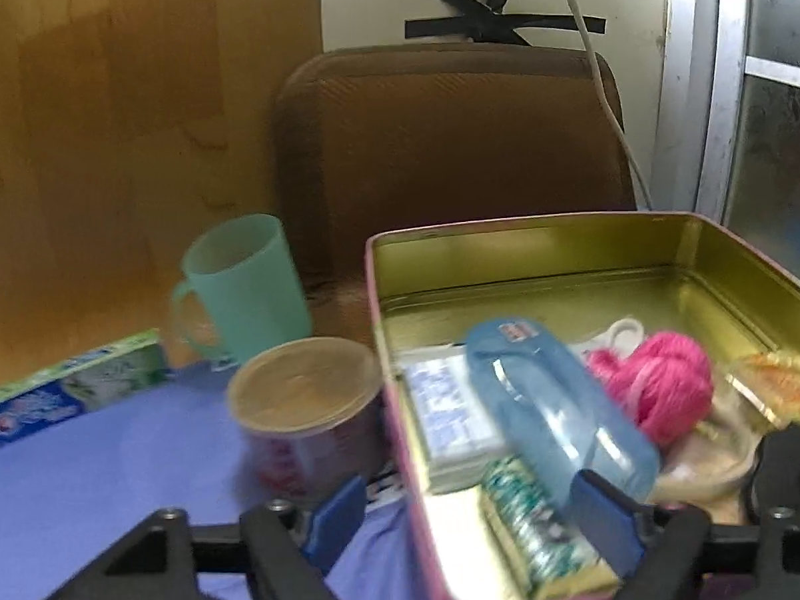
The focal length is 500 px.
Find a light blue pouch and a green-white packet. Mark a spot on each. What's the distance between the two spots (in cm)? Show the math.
Light blue pouch: pixel (557, 407), depth ≈ 24.0 cm
Green-white packet: pixel (537, 527), depth ≈ 20.6 cm
Gap in the image plane ≈ 5.1 cm
Depth gap = 24.0 − 20.6 = 3.4 cm
Distance = √(gap in the image plane² + depth gap²) = √(5.1² + 3.4²) = 6.1 cm
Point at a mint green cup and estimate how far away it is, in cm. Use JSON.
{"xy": [244, 287], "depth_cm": 31.7}
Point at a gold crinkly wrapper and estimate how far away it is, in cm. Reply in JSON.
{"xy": [797, 394], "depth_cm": 27.3}
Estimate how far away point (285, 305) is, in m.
0.353
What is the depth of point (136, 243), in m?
0.352
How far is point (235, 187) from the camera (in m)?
0.377
